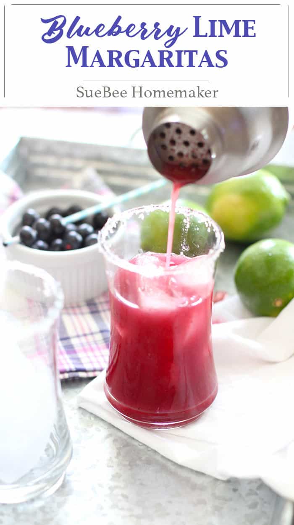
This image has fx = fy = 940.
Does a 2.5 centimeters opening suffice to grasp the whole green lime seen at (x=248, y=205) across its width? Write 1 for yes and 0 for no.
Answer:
0
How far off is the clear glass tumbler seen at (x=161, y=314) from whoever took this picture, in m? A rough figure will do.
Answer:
0.52 meters.
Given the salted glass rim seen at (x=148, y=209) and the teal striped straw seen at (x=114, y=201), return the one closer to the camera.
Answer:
The salted glass rim.
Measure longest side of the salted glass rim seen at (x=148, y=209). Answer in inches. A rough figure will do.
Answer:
3 inches.
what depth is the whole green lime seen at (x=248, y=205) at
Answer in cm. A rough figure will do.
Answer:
70 centimeters.
